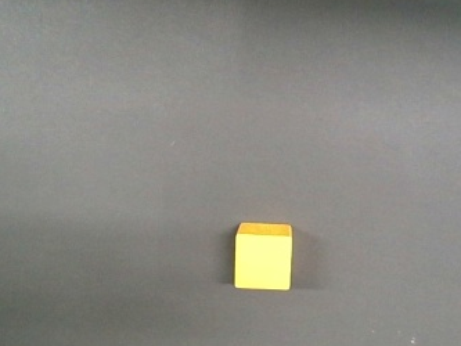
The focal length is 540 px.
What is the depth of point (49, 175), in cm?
51.9
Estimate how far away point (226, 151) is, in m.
0.514
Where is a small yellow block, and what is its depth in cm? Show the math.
Position in the image: (265, 244)
Edge pixels: (235, 255), (290, 257)
Span in pixels = sqrt((290 - 235)^2 + (257 - 255)^2) = 55 px
Actual span ≈ 4.9 cm
Distance from the camera = focal length * actual span / span in pixels = 540 * 4.9 / 55 = 48.1 cm
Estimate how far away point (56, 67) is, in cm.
50.3
